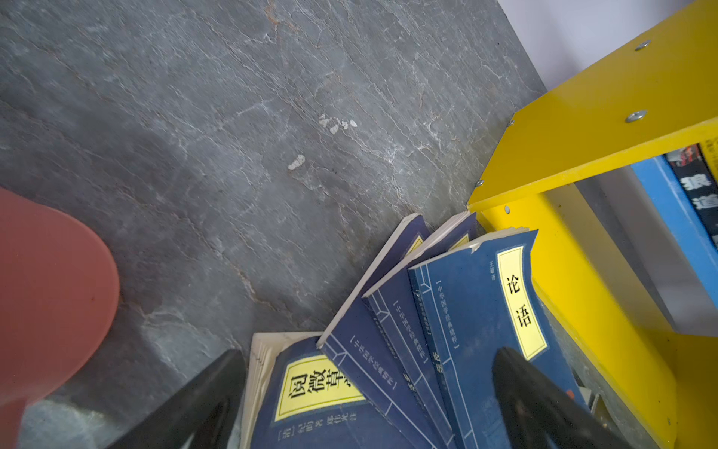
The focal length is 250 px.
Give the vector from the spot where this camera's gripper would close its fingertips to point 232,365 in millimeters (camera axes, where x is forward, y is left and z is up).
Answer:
(-5, 45, 3)

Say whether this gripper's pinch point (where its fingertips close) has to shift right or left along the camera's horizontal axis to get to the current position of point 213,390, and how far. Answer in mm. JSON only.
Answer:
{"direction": "left", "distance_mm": 46}

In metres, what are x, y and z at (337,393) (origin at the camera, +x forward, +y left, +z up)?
(0.168, 0.017, -0.107)

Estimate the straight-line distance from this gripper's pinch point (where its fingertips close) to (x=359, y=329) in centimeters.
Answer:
8.0

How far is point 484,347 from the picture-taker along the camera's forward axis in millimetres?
200

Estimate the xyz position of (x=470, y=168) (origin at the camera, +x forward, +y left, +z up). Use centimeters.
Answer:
(30.1, -12.8, 6.0)

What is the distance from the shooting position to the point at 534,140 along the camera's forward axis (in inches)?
10.77

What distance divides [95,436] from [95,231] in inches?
3.81

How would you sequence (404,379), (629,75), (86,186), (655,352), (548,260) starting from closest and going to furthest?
1. (86,186)
2. (404,379)
3. (629,75)
4. (548,260)
5. (655,352)

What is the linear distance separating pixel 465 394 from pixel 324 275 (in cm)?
13.1

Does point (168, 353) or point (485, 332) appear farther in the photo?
point (485, 332)

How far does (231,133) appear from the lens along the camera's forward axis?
0.183 metres

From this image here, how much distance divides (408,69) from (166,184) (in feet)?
0.846

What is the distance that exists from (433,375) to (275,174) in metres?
0.182

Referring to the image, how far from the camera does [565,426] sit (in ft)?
0.197

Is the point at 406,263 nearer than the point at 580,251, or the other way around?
the point at 406,263

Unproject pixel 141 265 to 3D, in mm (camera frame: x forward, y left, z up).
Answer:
(146, 128, -23)

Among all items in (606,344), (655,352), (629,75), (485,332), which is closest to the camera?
(485,332)

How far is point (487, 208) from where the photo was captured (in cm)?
27.0

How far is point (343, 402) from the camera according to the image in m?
0.169

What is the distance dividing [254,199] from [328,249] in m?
0.064

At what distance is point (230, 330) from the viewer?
15.9 cm

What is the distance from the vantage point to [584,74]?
0.294 m

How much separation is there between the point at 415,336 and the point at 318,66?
0.230m

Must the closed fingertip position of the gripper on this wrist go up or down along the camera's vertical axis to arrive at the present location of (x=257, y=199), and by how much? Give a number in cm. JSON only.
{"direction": "up", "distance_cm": 6.6}

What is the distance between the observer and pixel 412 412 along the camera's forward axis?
0.590 ft

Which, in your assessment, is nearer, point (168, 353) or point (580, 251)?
point (168, 353)
